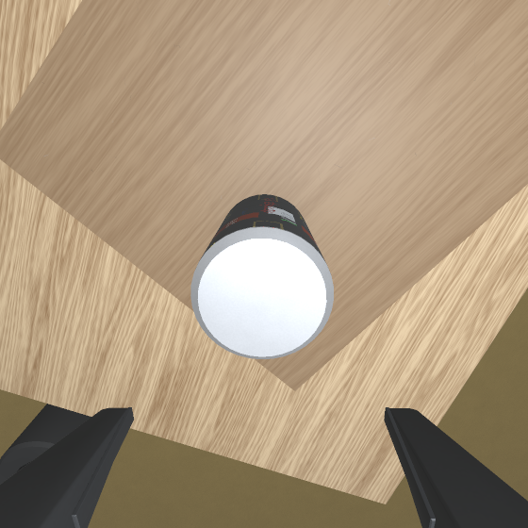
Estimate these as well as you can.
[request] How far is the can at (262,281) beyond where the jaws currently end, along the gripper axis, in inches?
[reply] ~2.8 in
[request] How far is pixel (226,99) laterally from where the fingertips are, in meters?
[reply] 0.029 m left
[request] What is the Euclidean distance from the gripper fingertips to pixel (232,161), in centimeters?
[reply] ~20.2 cm
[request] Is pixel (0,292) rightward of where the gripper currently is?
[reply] nope
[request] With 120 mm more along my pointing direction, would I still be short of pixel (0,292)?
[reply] yep
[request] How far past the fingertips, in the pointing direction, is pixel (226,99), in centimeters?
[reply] ~19.6 cm
